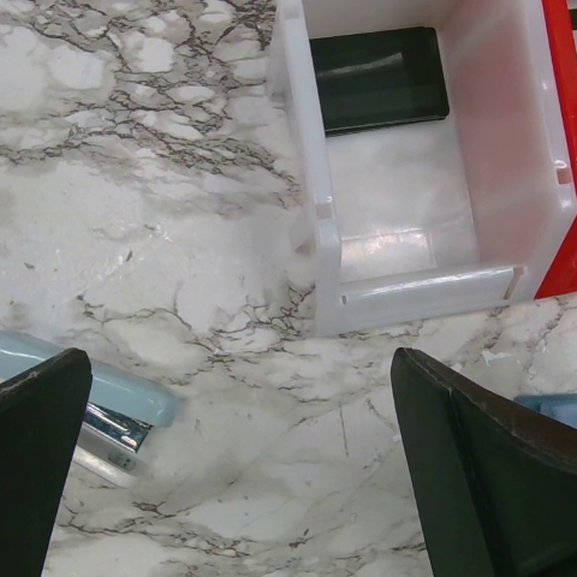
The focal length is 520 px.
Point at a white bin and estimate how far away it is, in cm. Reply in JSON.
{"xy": [430, 225], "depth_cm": 30.6}
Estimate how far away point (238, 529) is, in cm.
29.3
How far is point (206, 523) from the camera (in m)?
0.292
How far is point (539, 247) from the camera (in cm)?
25.0
